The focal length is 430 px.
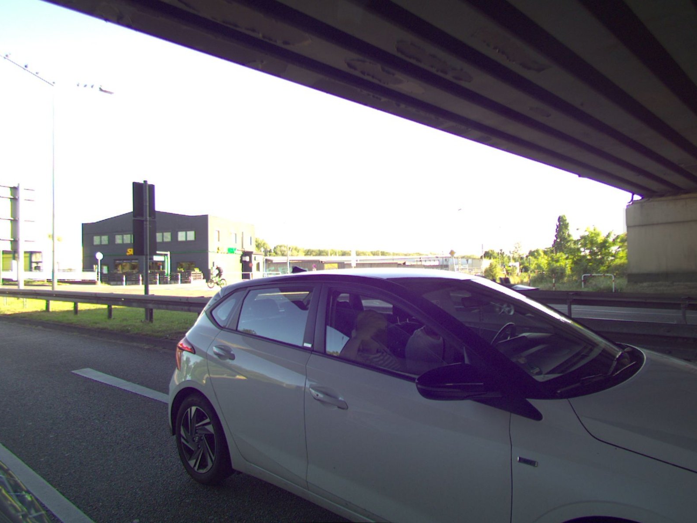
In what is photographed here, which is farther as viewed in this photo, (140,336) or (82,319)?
(82,319)

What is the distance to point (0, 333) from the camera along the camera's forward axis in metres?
10.7

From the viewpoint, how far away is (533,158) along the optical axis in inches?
568

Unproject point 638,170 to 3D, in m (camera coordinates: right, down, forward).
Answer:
(11.90, -3.63, 17.89)

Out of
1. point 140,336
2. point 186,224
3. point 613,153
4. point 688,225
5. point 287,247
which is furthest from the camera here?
point 287,247

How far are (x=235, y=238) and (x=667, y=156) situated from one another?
46.0 metres

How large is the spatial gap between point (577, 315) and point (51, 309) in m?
17.3

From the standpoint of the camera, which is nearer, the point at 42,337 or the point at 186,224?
the point at 42,337

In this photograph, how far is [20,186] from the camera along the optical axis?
20.9m

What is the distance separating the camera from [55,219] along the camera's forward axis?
19145 mm

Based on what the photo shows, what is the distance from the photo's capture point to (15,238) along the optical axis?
20.9 metres

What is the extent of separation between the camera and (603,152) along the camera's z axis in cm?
1557

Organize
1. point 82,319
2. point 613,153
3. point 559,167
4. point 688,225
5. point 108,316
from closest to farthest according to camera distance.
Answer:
point 82,319 → point 108,316 → point 613,153 → point 559,167 → point 688,225

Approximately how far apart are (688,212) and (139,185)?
74.9ft

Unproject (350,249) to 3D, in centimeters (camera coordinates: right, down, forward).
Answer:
(9, -59, 2314)

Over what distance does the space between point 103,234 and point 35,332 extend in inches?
1842

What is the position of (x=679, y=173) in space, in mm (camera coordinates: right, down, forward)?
(13055, -3388, 17204)

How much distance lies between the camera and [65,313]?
45.3ft

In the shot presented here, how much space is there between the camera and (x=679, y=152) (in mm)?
14243

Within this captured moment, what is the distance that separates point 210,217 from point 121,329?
40.3 metres

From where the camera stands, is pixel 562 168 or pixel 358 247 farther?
pixel 358 247

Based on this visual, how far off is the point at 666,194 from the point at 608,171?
506 cm

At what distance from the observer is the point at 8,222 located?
20.6 metres
